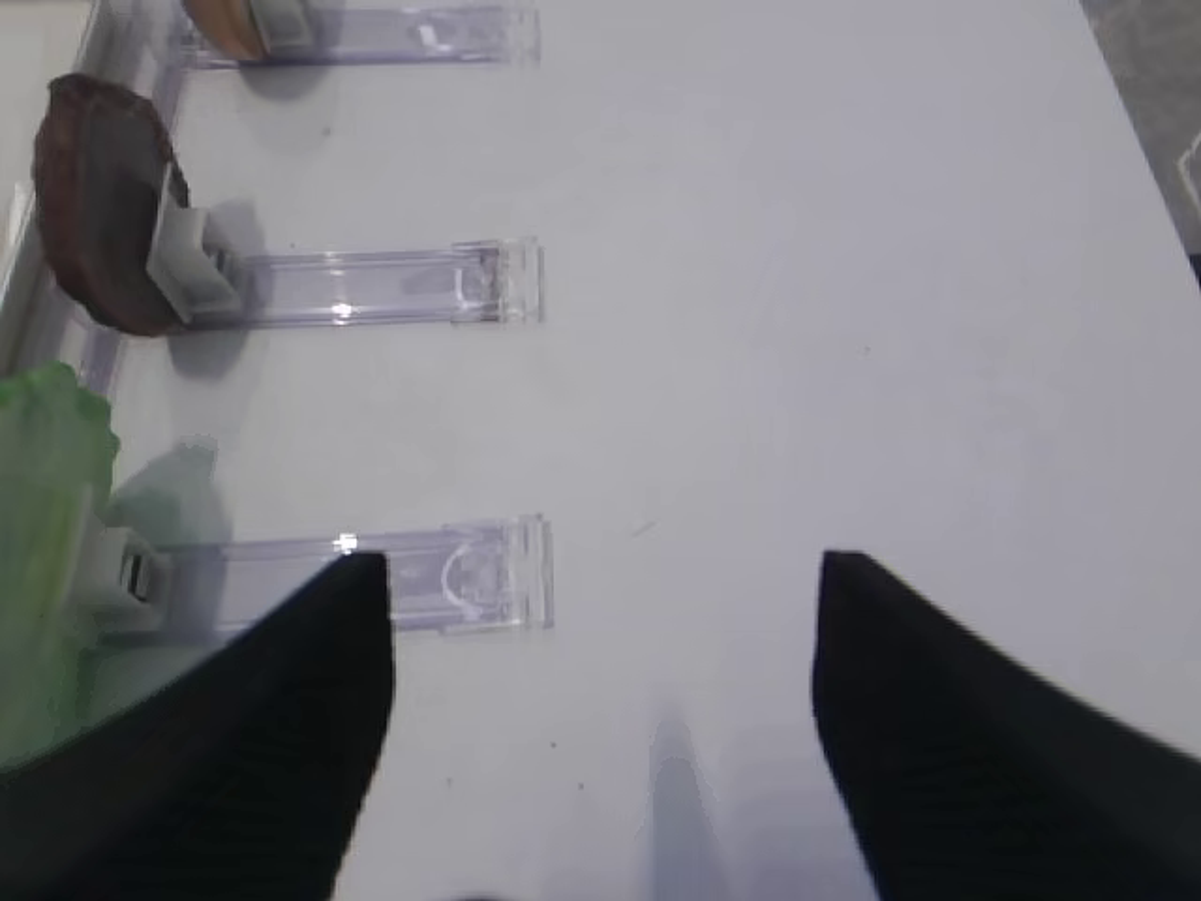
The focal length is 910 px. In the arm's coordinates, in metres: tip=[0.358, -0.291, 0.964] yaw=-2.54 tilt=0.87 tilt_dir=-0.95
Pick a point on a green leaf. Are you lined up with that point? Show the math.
Green leaf: at (47, 545)
Going straight down, the gripper lands at: (608, 783)
Offset right in the image ≈ -0.158 m
Offset up in the image ≈ 0.055 m
Image right, in the arm's axes = (cos(yaw), sin(yaw)) = (cos(-2.54), sin(-2.54)) = (-0.824, -0.566)
Image up, in the arm's axes = (-sin(yaw), cos(yaw)) = (0.566, -0.824)
Move = offset right · image right + offset up · image up = -0.158 · (-0.824, -0.566) + 0.055 · (0.566, -0.824) = (0.161, 0.044) m
New position = tip + move = (0.358, -0.291) + (0.161, 0.044) = (0.519, -0.247) m
Distance to move = √(0.161² + 0.044²) = 0.167 m
Lined up (within 0.02 m)? 0.167 ≥ 0.02, so no
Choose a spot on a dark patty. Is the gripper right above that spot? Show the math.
Dark patty: at (104, 207)
Going straight down, the gripper lands at: (608, 783)
Offset right in the image ≈ -0.166 m
Offset up in the image ≈ 0.167 m
Image right, in the arm's axes = (cos(yaw), sin(yaw)) = (cos(-2.54), sin(-2.54)) = (-0.824, -0.566)
Image up, in the arm's axes = (-sin(yaw), cos(yaw)) = (0.566, -0.824)
Move = offset right · image right + offset up · image up = -0.166 · (-0.824, -0.566) + 0.167 · (0.566, -0.824) = (0.231, -0.044) m
New position = tip + move = (0.358, -0.291) + (0.231, -0.044) = (0.589, -0.335) m
Distance to move = √(0.231² + (-0.044)²) = 0.235 m
Lined up (within 0.02 m)? 0.235 ≥ 0.02, so no
